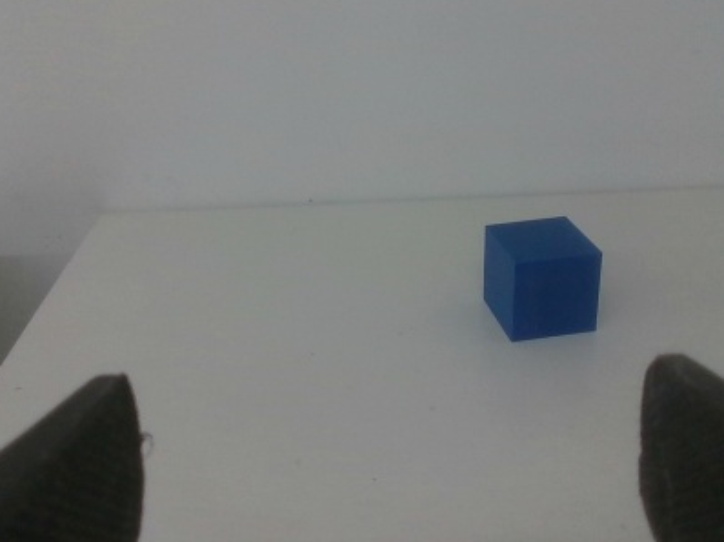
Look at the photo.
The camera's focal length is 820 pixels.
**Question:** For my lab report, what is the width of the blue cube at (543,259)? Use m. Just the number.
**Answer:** 0.068

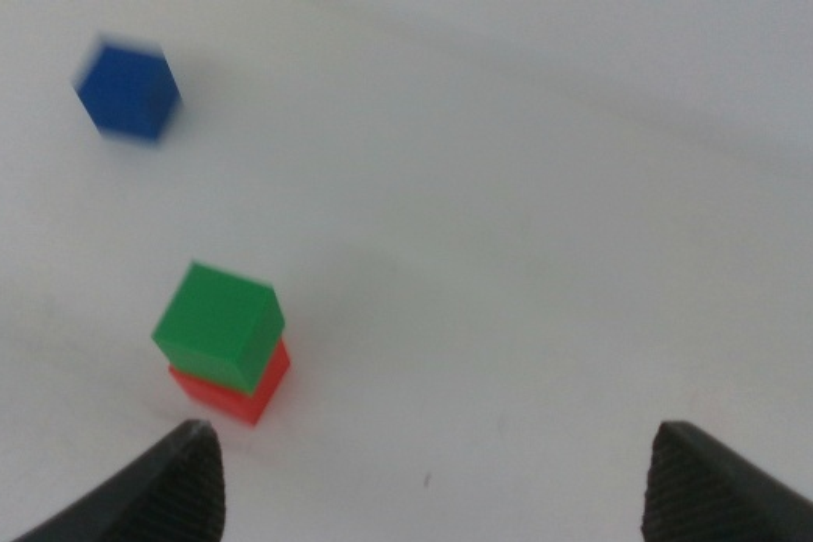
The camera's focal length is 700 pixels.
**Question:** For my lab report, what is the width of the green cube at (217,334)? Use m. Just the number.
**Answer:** 0.064

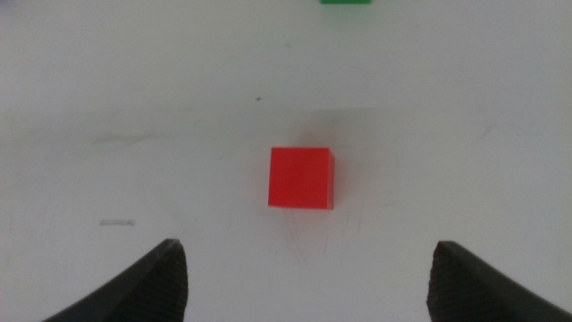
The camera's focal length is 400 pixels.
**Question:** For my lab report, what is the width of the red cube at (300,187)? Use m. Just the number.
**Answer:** 0.052

